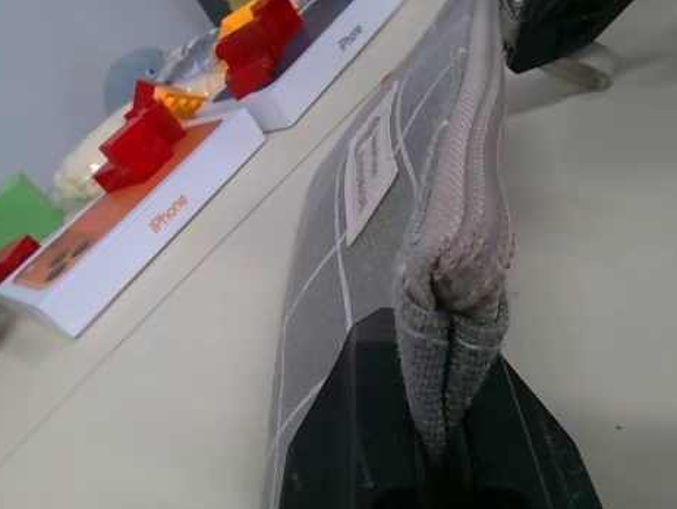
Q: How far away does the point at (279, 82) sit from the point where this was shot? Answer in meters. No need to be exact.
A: 0.39 meters
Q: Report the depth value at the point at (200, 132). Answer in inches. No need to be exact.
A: 16 inches
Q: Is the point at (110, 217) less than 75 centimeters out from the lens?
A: yep
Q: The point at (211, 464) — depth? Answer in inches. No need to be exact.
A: 7 inches
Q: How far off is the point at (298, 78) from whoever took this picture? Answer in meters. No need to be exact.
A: 0.40 meters
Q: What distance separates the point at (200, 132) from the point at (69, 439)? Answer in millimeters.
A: 223 millimeters
